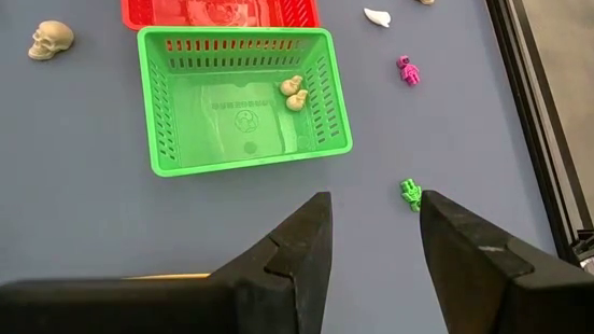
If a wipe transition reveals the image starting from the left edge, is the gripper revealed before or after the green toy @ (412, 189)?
before
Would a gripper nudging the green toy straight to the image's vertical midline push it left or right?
left
